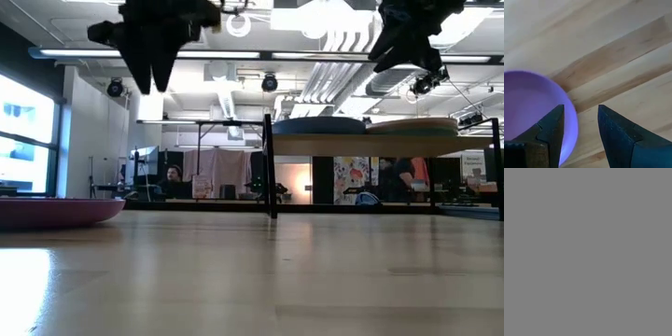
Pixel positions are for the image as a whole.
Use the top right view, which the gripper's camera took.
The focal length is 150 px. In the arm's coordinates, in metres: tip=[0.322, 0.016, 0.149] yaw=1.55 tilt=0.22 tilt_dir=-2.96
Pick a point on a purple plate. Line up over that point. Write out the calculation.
Purple plate: at (513, 109)
Spot straight below the gripper: (579, 83)
Offset right in the image ≈ -0.123 m
Offset up in the image ≈ -0.050 m
Image right, in the arm's axes = (cos(yaw), sin(yaw)) = (cos(1.55), sin(1.55)) = (0.021, 1.000)
Image up, in the arm's axes = (-sin(yaw), cos(yaw)) = (-1.000, 0.021)
Move = offset right × image right + offset up × image up = -0.123 × (0.021, 1.000) + (-0.050) × (-1.000, 0.021) = (0.047, -0.124) m
New position = tip + move = (0.322, 0.016) + (0.047, -0.124) = (0.369, -0.108) m
Length of the move = √(0.047² + (-0.124)²) = 0.133 m
Lined up already (within 0.02 m)? 0.133 ≥ 0.02, so no
